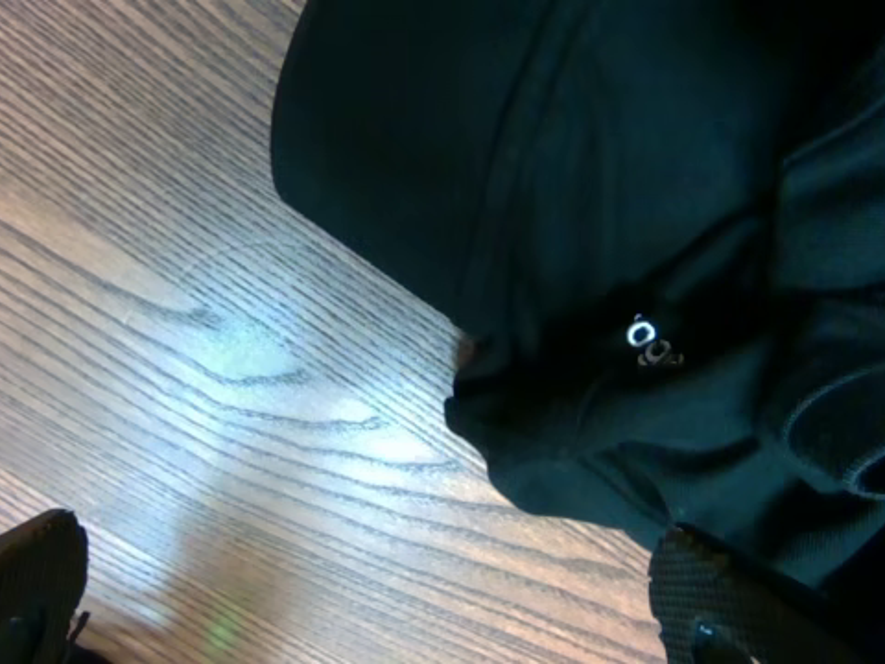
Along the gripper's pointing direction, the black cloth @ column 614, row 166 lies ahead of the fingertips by 8.5 cm.
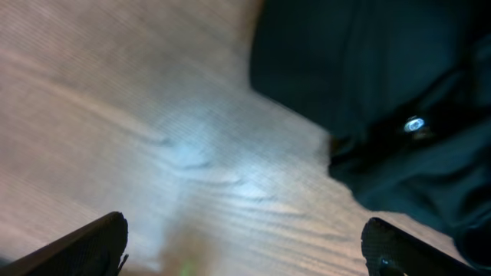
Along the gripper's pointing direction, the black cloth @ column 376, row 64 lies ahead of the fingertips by 8.9 cm.
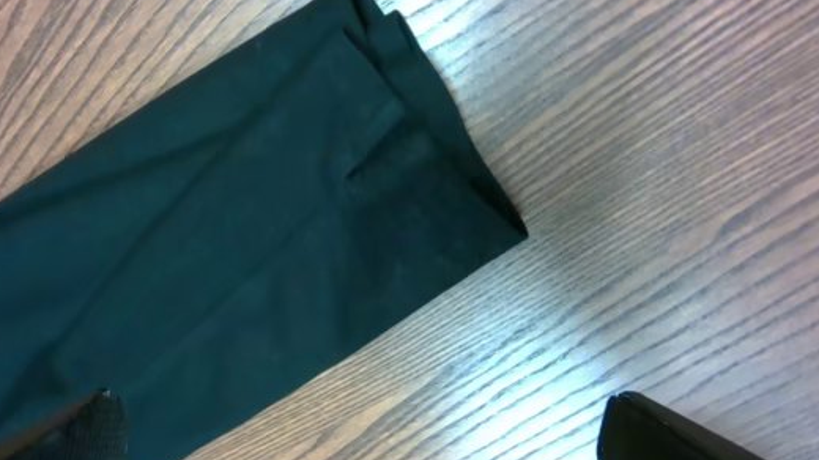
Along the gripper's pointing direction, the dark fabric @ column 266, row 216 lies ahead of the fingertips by 16.6 cm.
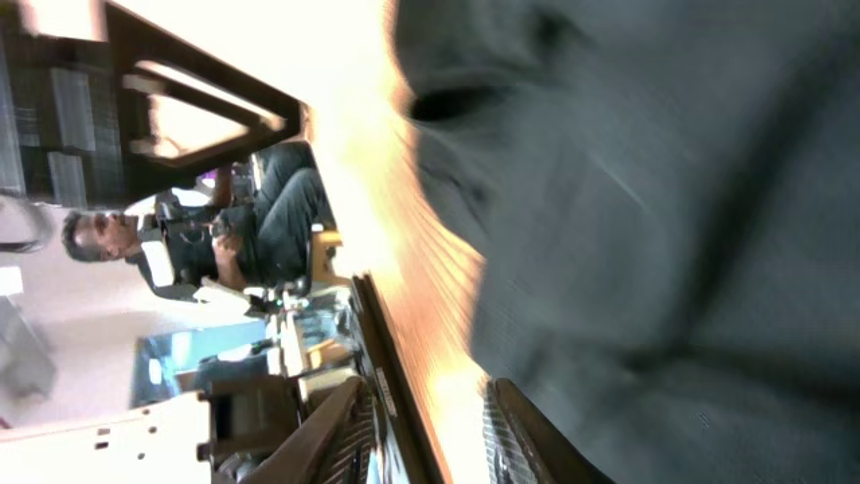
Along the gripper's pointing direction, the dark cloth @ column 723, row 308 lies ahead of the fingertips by 3.4 cm.
